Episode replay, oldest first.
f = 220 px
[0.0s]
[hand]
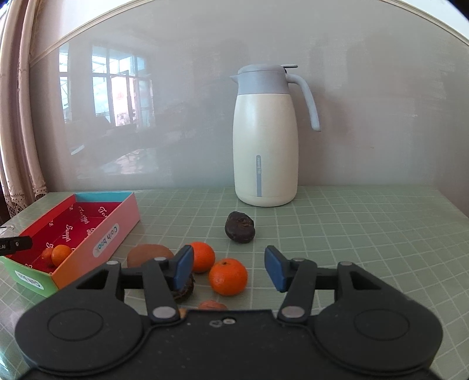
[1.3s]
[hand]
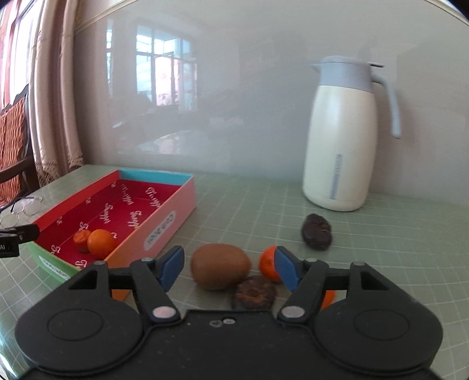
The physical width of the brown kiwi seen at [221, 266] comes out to 6.2 cm.
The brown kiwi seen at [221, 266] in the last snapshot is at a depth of 20.3 cm.
